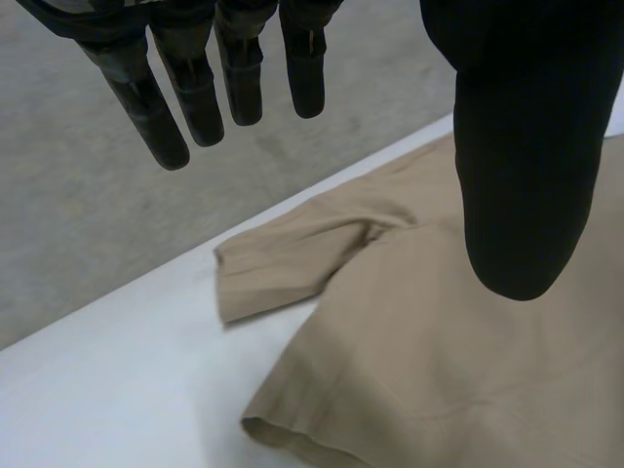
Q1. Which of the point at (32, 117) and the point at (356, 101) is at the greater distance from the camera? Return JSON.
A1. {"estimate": "point at (356, 101)"}

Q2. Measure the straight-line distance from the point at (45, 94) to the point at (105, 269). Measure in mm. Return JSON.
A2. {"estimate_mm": 272}

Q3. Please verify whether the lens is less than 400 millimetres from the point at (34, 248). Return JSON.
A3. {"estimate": false}

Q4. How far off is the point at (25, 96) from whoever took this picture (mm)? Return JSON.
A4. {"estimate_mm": 532}

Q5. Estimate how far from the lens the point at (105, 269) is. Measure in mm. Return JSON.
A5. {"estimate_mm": 619}

